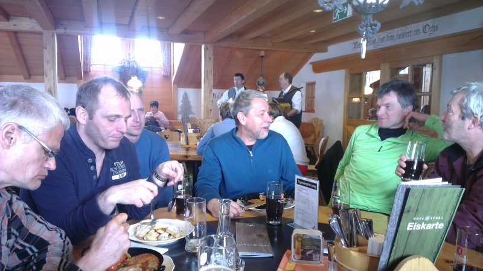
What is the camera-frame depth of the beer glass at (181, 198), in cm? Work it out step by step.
Opposite edges: (182, 179), (183, 215)
Actual span across the view ≈ 20.0 cm
Apparent span = √((183 − 182)² + (215 − 179)²) = 36 px
Focal length ≈ 330 px
Depth = focal length × actual span / apparent span = 330 × 20.0 / 36 = 183.3 cm
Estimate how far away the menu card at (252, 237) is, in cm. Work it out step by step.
Opposite edges: (235, 239), (269, 239)
Actual span across the view ≈ 13.4 cm
Apparent span = 269 − 235 = 34 px
Depth = focal length × actual span / apparent span = 330 × 13.4 / 34 = 130.1 cm
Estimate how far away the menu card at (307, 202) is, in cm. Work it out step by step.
Opposite edges: (306, 177), (305, 228)
Actual span across the view ≈ 23.1 cm
Apparent span = √((306 − 305)² + (228 − 177)²) = 51 px
Depth = focal length × actual span / apparent span = 330 × 23.1 / 51 = 149.5 cm
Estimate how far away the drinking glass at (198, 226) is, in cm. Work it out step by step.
Opposite edges: (195, 197), (195, 253)
Actual span across the view ≈ 22.1 cm
Apparent span = 253 − 197 = 56 px
Depth = focal length × actual span / apparent span = 330 × 22.1 / 56 = 130.2 cm
